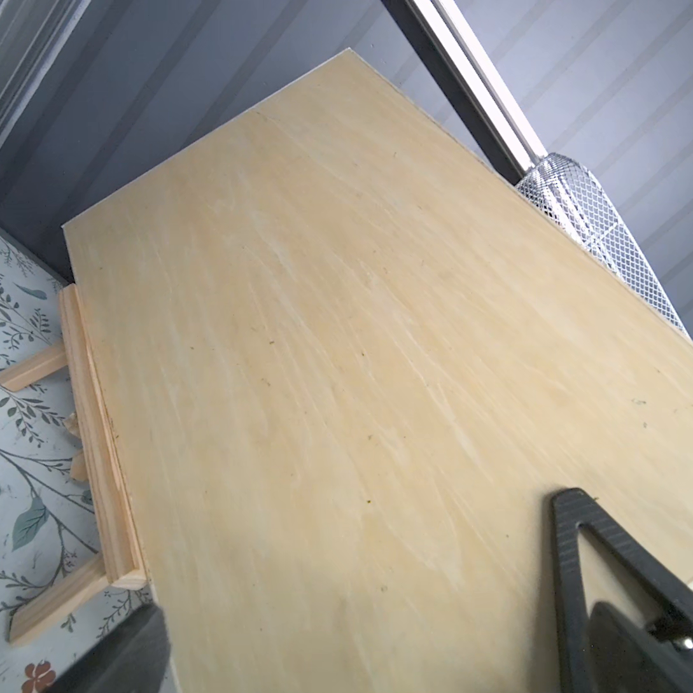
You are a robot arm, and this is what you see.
How far across, left or right, is the easel at (104,476) from the jaws?
(1) 15.1 centimetres right
(2) 15.1 centimetres left
-> 2
Estimate depth: the easel at (104,476).
(1) 24.1 centimetres
(2) 11.5 centimetres
-> 1
